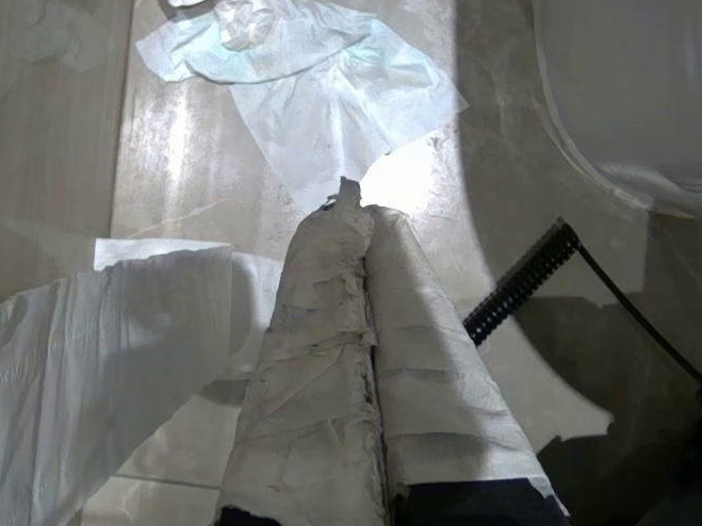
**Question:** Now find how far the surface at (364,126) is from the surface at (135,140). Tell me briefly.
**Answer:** Just about 19.4 cm.

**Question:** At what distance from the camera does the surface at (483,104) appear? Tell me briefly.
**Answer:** 60.6 cm, roughly.

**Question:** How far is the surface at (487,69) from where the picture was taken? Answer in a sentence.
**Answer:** It's about 60.4 cm away.

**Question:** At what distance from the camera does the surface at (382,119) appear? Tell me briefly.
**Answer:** Around 58.6 cm.

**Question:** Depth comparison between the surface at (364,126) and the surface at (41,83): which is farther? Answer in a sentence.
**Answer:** I think the surface at (364,126).

